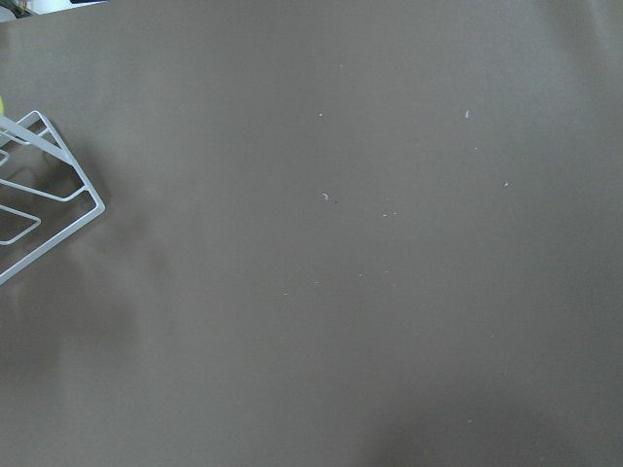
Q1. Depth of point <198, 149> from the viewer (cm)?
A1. Roughly 46.5 cm from the viewpoint.

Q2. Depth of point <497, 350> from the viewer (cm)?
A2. Roughly 41.5 cm from the viewpoint.

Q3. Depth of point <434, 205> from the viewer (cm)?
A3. Roughly 44.1 cm from the viewpoint.

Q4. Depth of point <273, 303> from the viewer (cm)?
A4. Roughly 43.4 cm from the viewpoint.

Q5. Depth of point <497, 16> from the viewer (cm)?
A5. Roughly 46.9 cm from the viewpoint.

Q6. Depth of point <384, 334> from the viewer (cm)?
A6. Roughly 42.3 cm from the viewpoint.

